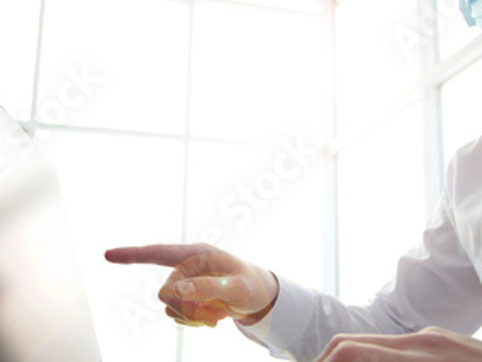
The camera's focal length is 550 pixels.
Verify: point 269,311 has smaller depth from the camera than point 353,352. True or false?
false
how far away is the shirt cuff located at 284,320 from the camera in this shot
56.7 centimetres
Point 386,305 — depth?
63.8 centimetres
